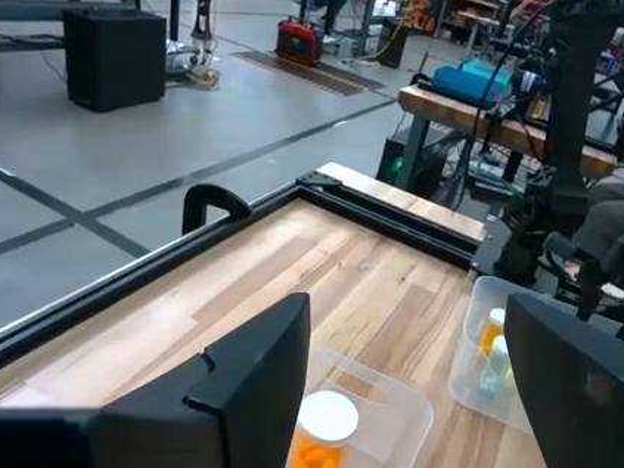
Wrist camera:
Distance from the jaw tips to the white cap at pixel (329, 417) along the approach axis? 18.9 centimeters.
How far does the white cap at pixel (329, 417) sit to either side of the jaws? Left 4.3 centimeters.
